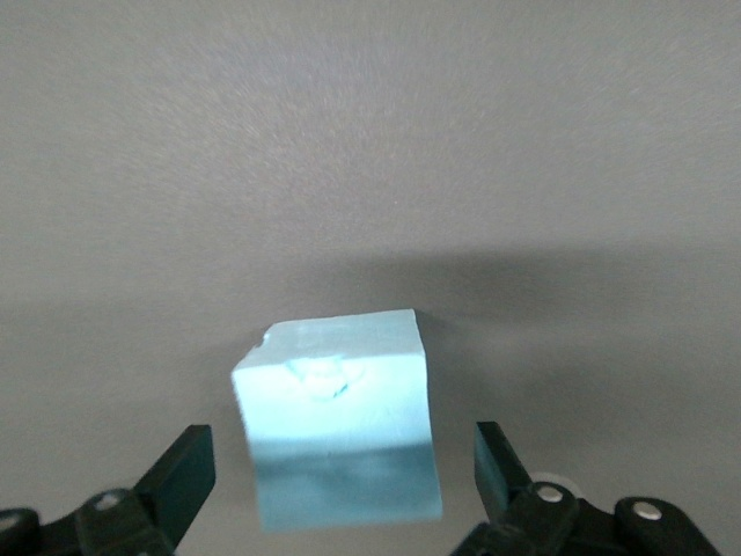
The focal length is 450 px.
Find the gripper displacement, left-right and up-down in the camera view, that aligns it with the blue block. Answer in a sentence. The in-plane displacement between the gripper axis and the blue block amounts to 0.3 centimeters left and 3.2 centimeters up.
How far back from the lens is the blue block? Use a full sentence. The distance from the camera to the blue block comes out to 13.7 centimeters.
